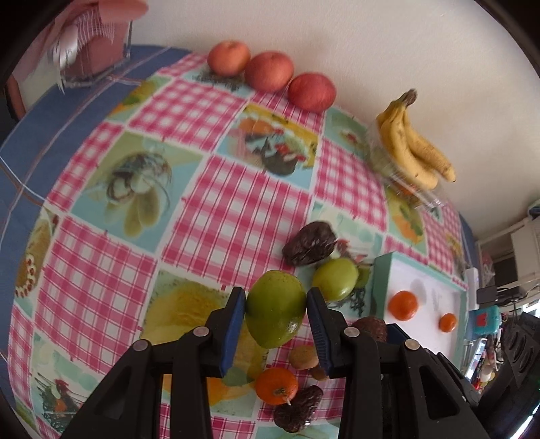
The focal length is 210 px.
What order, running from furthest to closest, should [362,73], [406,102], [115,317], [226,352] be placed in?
1. [362,73]
2. [406,102]
3. [115,317]
4. [226,352]

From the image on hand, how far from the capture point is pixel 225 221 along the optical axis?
19.0 centimetres

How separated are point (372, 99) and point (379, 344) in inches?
16.57

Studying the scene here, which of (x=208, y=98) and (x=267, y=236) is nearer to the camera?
(x=267, y=236)

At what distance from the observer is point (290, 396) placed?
5.21 inches

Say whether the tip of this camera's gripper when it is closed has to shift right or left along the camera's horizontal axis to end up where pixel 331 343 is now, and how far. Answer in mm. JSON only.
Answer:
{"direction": "right", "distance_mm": 23}

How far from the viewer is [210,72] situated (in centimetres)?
25.5

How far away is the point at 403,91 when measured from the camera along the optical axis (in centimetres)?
26.2

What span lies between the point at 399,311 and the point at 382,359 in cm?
18.6

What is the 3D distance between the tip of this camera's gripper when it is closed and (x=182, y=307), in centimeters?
8.2

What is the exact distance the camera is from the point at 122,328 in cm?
12.7

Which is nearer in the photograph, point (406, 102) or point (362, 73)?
point (406, 102)

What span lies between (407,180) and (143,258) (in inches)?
14.19

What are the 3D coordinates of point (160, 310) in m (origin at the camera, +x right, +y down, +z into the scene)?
(-0.093, 0.060, 0.146)

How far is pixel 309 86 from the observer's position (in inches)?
9.73

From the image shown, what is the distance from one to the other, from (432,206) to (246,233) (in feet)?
1.068

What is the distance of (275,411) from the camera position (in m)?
0.137

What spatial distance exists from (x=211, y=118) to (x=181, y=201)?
0.119 m

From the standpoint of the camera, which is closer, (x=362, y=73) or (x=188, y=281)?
(x=188, y=281)

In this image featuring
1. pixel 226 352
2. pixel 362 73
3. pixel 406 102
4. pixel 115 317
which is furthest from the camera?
pixel 362 73

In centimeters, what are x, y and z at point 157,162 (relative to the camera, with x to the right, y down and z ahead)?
(-12.1, -7.9, 18.0)

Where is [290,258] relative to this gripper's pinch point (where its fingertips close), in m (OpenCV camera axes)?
(0.015, -0.016, 0.057)

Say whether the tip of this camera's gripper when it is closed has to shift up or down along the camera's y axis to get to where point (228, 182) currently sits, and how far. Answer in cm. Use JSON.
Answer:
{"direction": "up", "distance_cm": 9.1}

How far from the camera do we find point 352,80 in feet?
0.936

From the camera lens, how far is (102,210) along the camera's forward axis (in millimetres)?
147

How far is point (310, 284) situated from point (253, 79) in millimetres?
301

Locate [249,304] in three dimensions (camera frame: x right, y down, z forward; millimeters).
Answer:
(-14, 38, 113)
